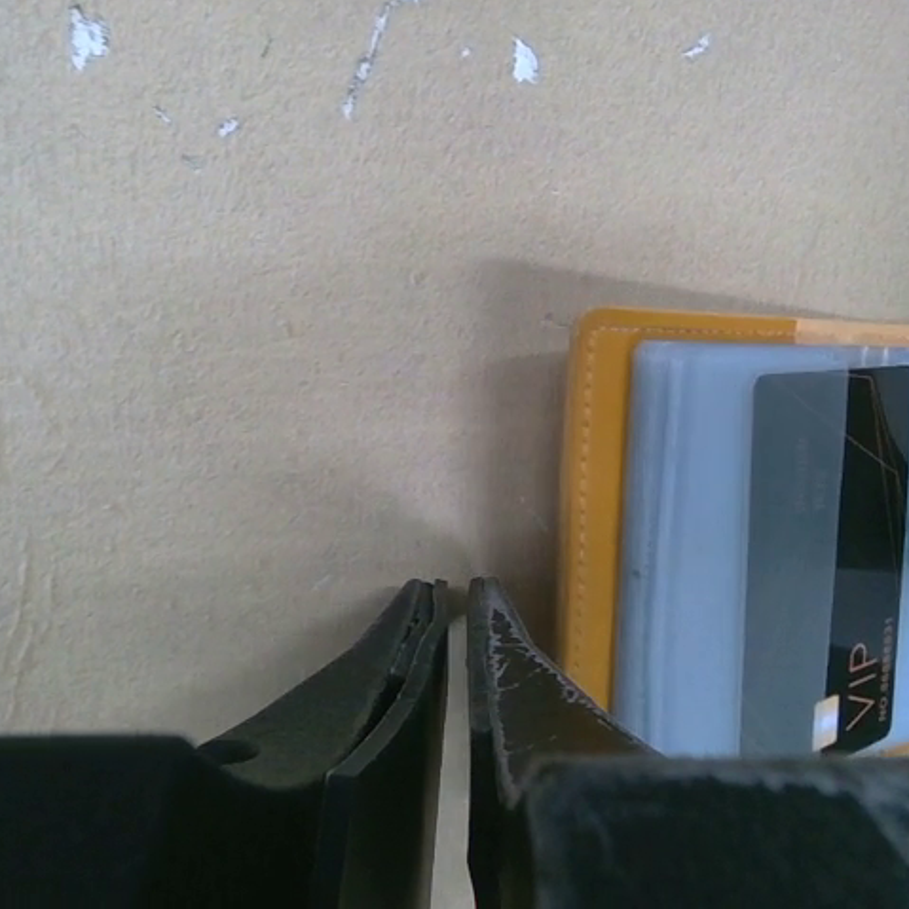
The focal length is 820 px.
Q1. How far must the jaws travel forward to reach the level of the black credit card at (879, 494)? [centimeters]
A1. 2.7 cm from the fingertips.

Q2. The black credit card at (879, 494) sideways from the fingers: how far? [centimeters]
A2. Looks like 8.7 cm to the right.

